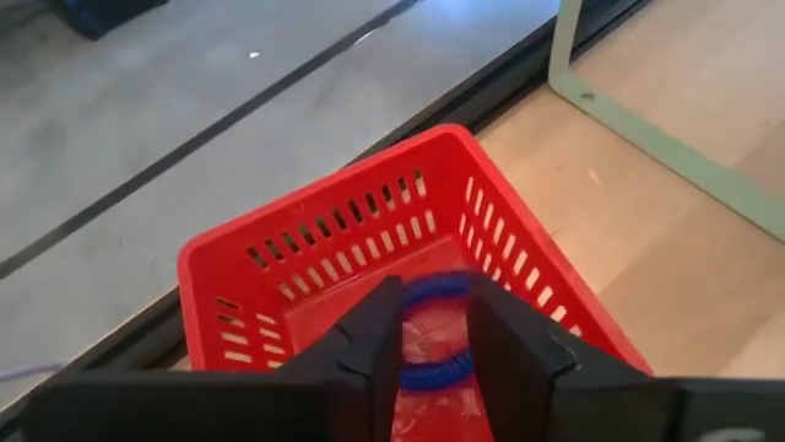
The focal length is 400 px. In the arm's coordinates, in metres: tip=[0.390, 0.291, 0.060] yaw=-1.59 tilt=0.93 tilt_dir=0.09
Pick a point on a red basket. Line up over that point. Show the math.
Red basket: pixel (307, 257)
Where the gripper would land: (442, 348)
Offset right in the picture: about -0.052 m
Offset up in the picture: about 0.032 m
Picture right, in the arm's axes = (cos(yaw), sin(yaw)) = (cos(-1.59), sin(-1.59)) = (-0.019, -1.000)
Picture up, in the arm's axes = (-sin(yaw), cos(yaw)) = (1.000, -0.019)
Move = offset right * picture right + offset up * picture up = -0.052 * (-0.019, -1.000) + 0.032 * (1.000, -0.019) = (0.033, 0.051) m
Goal = tip + move = (0.390, 0.291) + (0.033, 0.051) = (0.423, 0.342) m
Length of the move = sqrt(0.033^2 + 0.051^2) = 0.061 m
Already lined up (within 0.02 m)? 0.061 >= 0.02, so no
